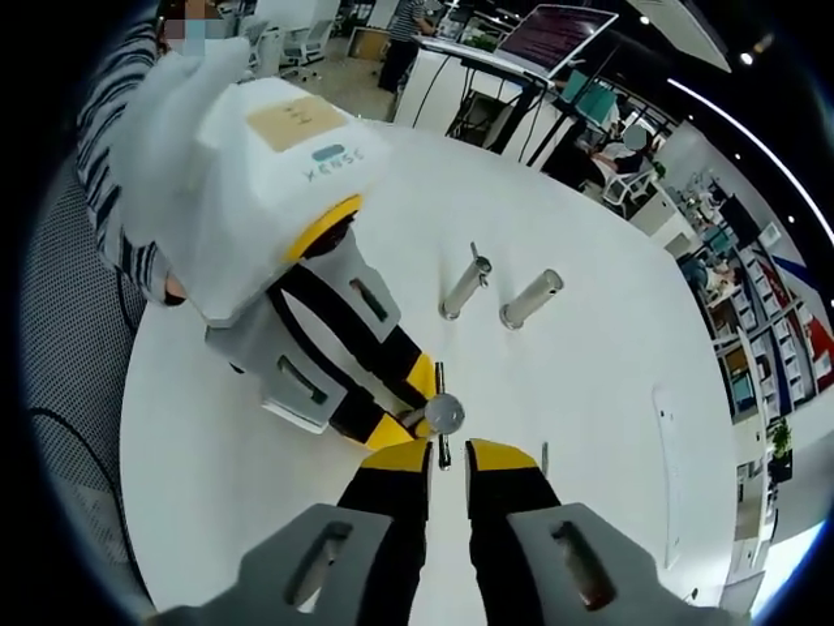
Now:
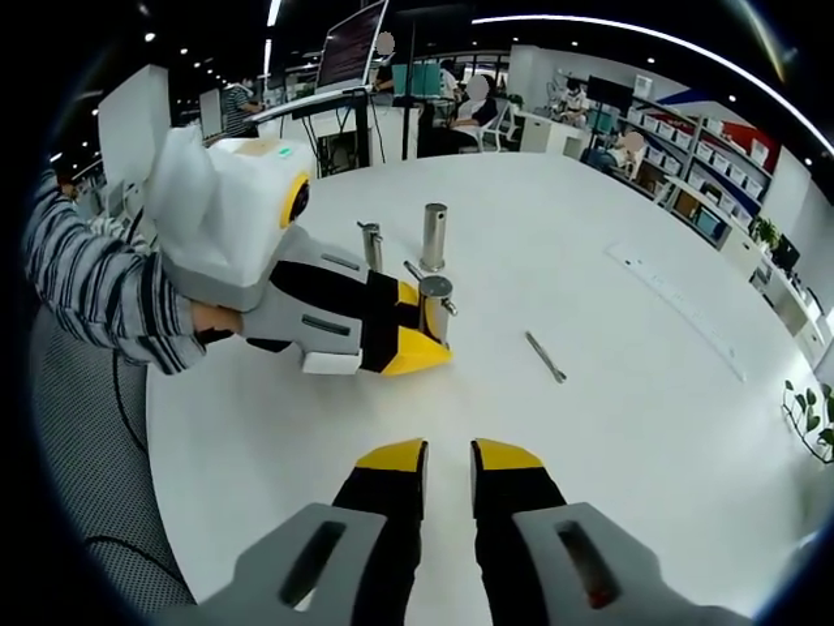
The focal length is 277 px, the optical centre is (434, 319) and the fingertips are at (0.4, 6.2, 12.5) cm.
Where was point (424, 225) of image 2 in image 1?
[530, 285]
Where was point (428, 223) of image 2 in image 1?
[535, 286]
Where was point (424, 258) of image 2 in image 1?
[508, 308]
